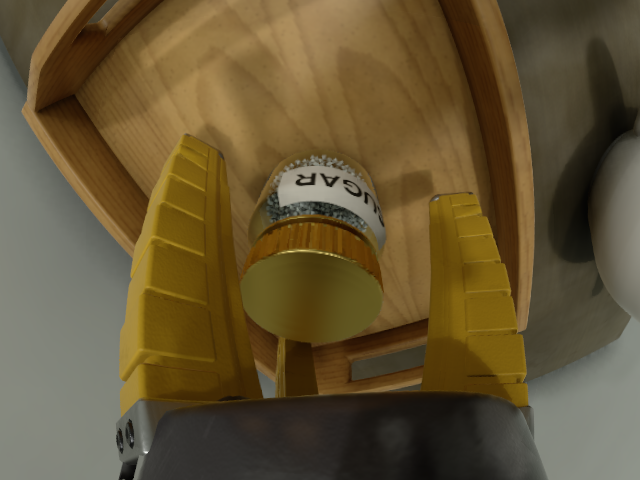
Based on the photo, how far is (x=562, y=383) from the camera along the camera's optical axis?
0.34m

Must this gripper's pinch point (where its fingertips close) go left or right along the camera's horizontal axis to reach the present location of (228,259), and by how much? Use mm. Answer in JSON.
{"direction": "left", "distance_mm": 22}

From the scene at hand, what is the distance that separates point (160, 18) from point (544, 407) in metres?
0.63

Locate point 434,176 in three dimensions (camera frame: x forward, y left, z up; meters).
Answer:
(0.155, -0.064, 0.035)

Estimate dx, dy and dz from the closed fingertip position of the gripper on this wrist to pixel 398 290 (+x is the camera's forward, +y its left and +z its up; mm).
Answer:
(77, -60, -36)

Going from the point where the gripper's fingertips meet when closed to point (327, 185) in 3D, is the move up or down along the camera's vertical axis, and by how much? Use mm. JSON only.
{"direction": "up", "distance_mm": 23}

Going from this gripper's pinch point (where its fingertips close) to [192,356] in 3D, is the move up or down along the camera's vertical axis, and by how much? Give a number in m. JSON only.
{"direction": "down", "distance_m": 0.019}

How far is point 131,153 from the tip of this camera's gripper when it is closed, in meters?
0.13

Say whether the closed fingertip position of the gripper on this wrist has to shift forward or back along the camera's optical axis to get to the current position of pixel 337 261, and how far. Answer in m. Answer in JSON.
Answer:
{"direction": "back", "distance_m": 0.042}

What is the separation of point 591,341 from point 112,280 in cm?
58.3

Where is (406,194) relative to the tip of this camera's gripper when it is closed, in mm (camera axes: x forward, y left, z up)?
(27, -51, 27)

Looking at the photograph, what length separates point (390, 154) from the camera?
149 mm

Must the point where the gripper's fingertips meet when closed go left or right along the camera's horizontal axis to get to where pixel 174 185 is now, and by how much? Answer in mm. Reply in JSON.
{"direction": "left", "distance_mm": 38}

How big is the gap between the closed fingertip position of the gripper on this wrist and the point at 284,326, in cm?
4.1

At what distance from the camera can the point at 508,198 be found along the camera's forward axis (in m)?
0.13

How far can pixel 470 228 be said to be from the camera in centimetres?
9.6

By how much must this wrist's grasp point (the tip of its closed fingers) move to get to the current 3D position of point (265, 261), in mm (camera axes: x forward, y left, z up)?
(-40, 16, -6)

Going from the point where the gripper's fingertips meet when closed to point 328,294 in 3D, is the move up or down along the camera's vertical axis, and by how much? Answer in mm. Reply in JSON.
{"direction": "down", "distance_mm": 18}

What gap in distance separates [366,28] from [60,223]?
223 mm

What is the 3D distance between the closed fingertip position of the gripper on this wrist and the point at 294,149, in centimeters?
5.2
